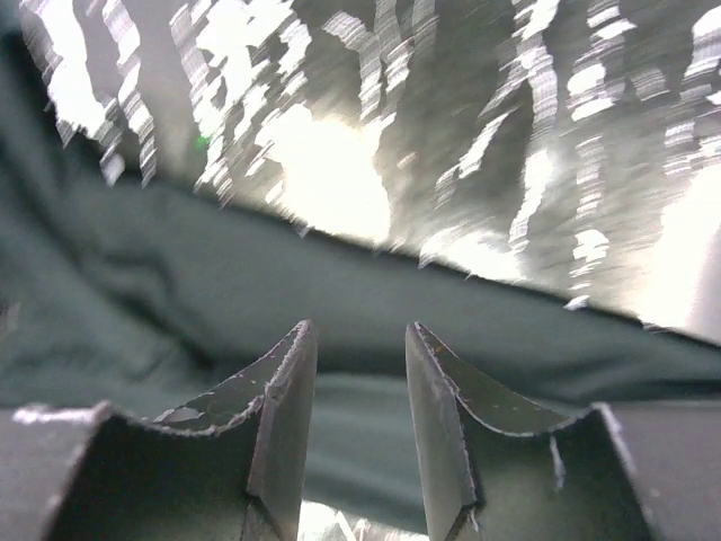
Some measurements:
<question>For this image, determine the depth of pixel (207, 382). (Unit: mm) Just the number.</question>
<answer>295</answer>
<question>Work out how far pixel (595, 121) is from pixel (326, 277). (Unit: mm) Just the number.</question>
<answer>149</answer>
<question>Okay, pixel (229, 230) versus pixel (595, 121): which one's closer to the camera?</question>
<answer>pixel (595, 121)</answer>
